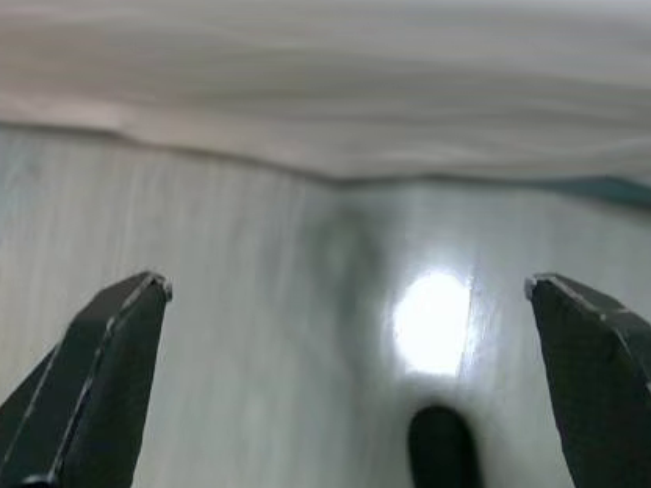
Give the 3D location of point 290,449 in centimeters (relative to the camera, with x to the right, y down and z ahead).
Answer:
(-3.6, 20.5, 64.8)

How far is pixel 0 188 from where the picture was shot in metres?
0.73

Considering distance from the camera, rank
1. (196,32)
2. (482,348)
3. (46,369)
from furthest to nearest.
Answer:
(482,348) > (196,32) > (46,369)

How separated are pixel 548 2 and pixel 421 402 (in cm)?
47.1

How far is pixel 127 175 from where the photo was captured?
0.69 meters

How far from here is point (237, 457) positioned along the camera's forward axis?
65.5 centimetres

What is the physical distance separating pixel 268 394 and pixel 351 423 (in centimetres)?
8.8

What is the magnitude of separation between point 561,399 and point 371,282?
0.55 meters

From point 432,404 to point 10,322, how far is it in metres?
0.46

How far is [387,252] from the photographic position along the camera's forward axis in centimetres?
65.8

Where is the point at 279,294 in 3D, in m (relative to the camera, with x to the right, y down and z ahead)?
(-0.048, 0.052, 0.663)

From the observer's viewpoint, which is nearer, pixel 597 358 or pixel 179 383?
pixel 597 358

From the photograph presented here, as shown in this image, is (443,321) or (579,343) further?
(443,321)

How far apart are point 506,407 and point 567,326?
564mm

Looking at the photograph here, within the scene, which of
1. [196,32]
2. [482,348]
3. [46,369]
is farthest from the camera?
[482,348]

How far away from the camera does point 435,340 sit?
64.5 centimetres

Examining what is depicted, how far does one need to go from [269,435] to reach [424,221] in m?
0.27

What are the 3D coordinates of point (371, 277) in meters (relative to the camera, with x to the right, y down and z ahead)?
(0.047, 0.034, 0.656)

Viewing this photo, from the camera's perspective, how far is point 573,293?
10.1cm

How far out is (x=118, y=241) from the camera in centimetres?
68.8

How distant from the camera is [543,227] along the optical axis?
66.5cm

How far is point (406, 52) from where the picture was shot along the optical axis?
0.899 ft

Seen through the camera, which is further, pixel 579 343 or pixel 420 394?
pixel 420 394
